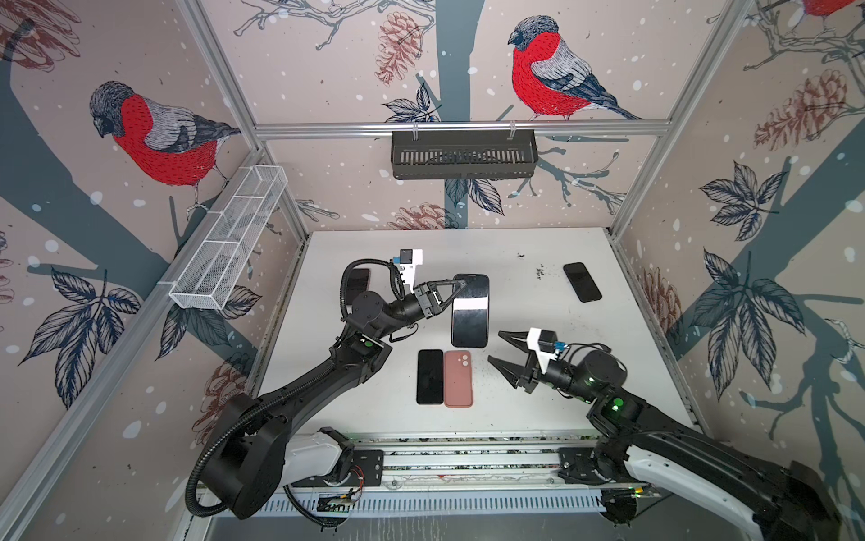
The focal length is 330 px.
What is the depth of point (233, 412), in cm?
42.7
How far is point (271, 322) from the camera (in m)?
1.063
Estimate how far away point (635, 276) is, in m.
1.167
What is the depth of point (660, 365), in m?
0.915
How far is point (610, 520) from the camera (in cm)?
68.1
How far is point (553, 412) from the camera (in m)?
0.844
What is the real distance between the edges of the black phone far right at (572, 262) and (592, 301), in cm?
15.1
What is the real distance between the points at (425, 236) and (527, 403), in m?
0.705
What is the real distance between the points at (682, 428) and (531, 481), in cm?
35.4
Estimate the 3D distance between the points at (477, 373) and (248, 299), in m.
0.695
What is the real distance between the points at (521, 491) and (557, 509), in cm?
7.8
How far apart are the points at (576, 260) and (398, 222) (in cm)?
67.4
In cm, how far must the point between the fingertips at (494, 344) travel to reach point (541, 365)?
10.6
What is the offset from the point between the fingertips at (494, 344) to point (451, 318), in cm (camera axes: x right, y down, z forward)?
-9.1, -5.7, -1.8
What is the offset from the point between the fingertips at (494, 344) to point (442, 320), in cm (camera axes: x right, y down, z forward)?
-10.9, -5.3, -2.0
